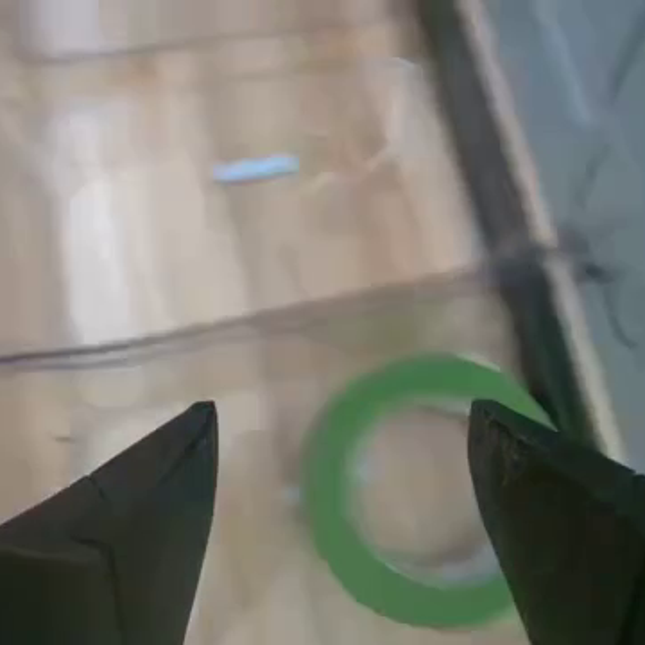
the green tape roll side relative to gripper (left/right) = right
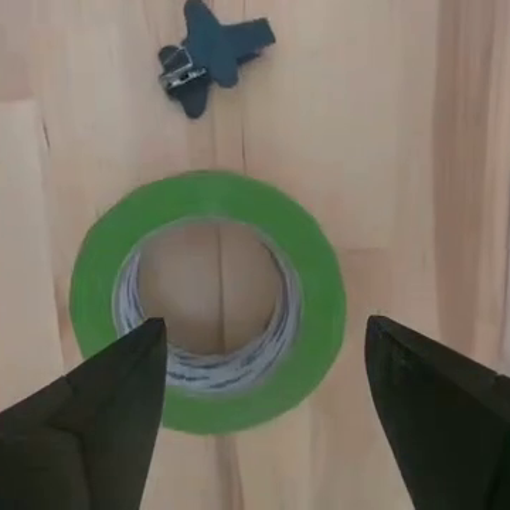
the green tape roll side relative to gripper (left/right) = left
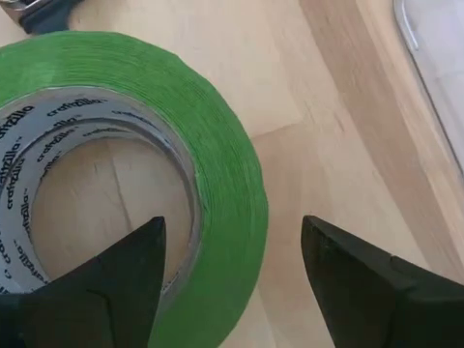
the green tape roll side relative to gripper (left/right) = left
